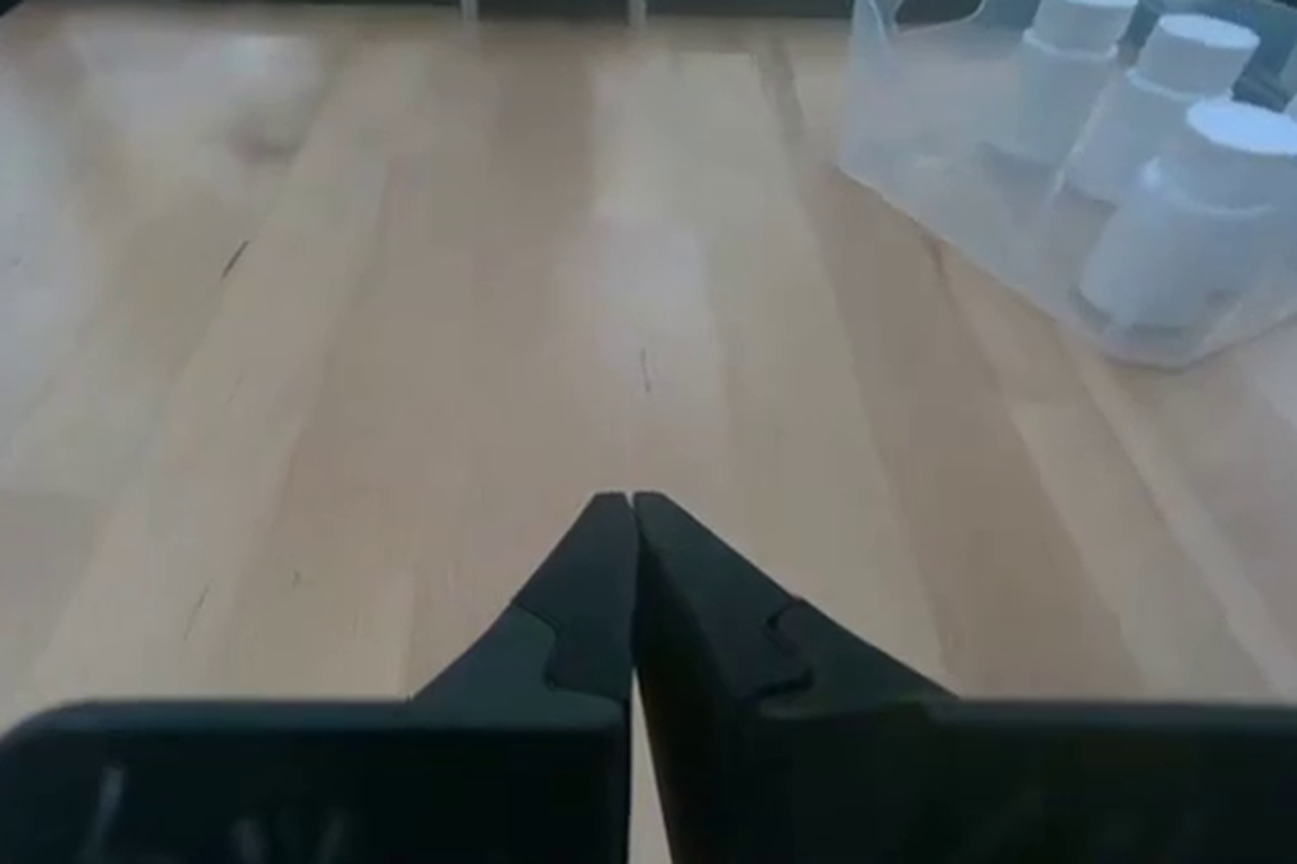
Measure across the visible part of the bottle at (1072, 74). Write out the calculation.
Physical size ≈ 3.9 cm
Edge pixels: (1015, 53), (1104, 86)
Apparent size = √((1104 - 1015)² + (86 - 53)²) = 95 px
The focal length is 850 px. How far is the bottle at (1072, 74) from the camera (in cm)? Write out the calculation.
Distance from the camera = focal length · physical size / apparent size = 850 · 3.9 / 95 = 34.9 cm
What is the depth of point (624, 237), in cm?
35.7
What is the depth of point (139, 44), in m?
0.498
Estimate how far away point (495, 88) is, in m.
0.460
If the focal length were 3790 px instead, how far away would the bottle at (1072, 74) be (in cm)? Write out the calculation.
Distance from the camera = focal length · physical size / apparent size = 3790 · 3.9 / 95 = 155.6 cm
